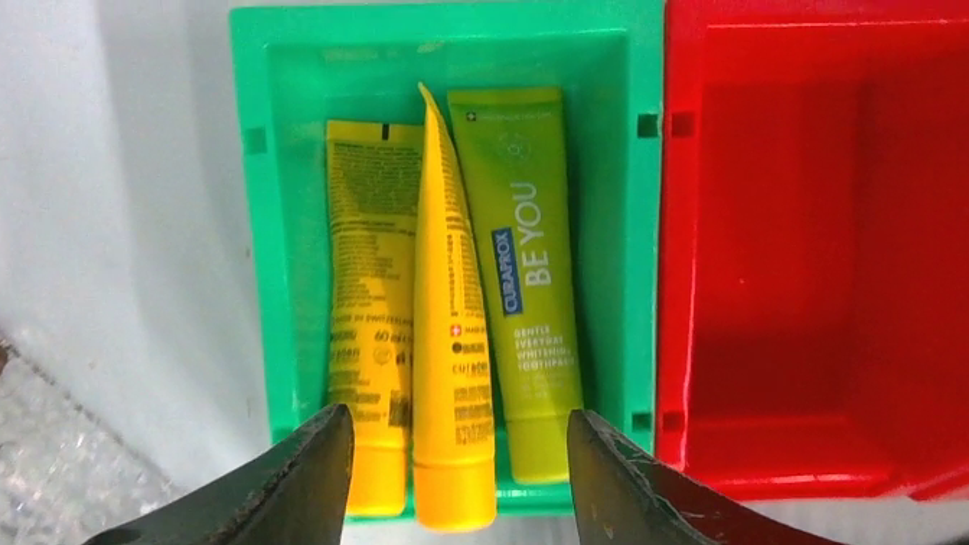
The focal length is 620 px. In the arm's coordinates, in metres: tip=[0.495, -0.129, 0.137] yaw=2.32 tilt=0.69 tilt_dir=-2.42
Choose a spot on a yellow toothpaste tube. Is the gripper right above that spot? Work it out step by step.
Yellow toothpaste tube: pixel (372, 147)
Going straight down, the gripper lands at: (456, 371)
Error right in the picture ≈ -0.032 m
Error up in the picture ≈ 0.079 m
Picture right, in the arm's axes = (cos(yaw), sin(yaw)) = (cos(2.32), sin(2.32)) = (-0.681, 0.732)
Picture up, in the arm's axes = (-sin(yaw), cos(yaw)) = (-0.732, -0.681)
Move = error right × picture right + error up × picture up = -0.032 × (-0.681, 0.732) + 0.079 × (-0.732, -0.681) = (-0.036, -0.077) m
New position = tip + move = (0.495, -0.129) + (-0.036, -0.077) = (0.459, -0.206) m
Length of the move = √((-0.036)² + (-0.077)²) = 0.085 m
Lined up (within 0.02 m)? 0.085 ≥ 0.02, so no
